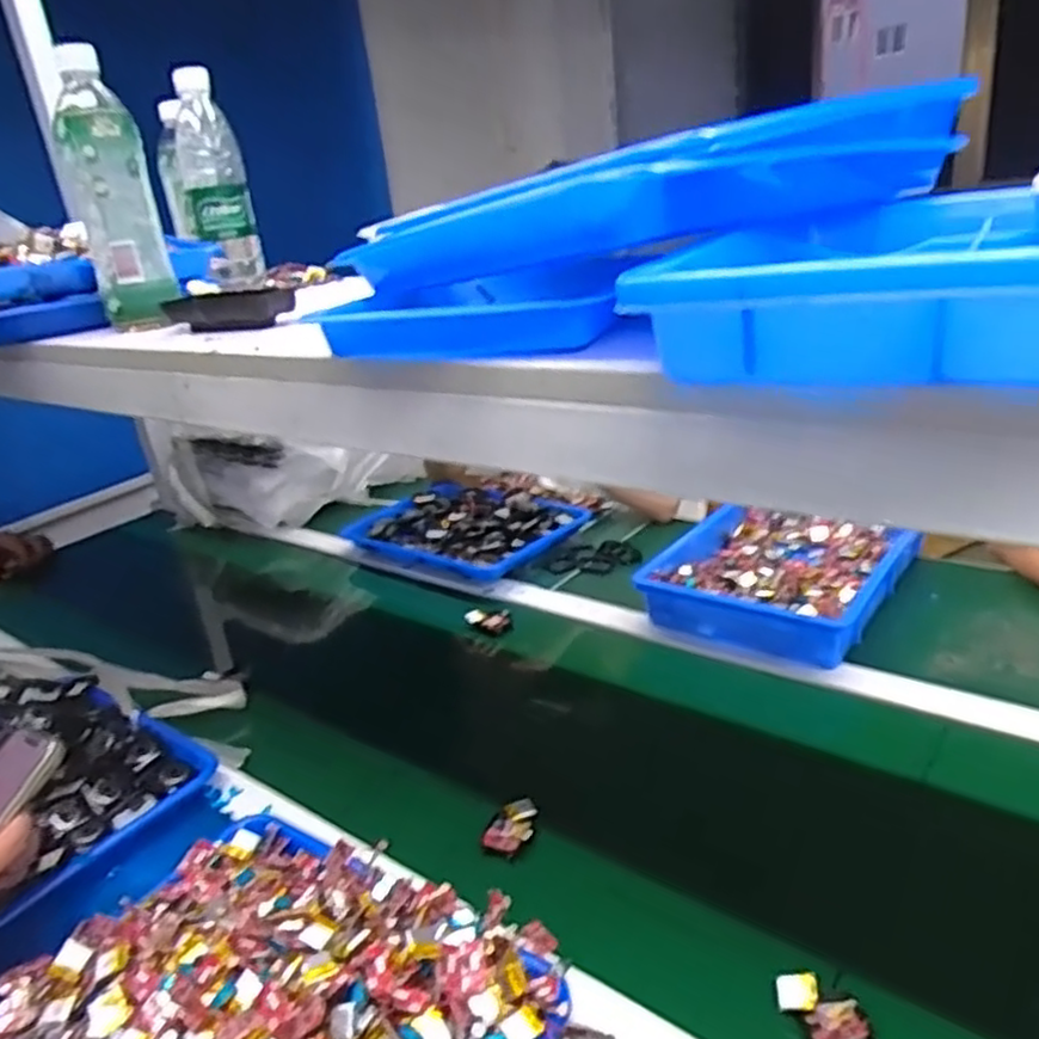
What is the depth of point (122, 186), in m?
0.65
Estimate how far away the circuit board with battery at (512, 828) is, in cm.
67.5
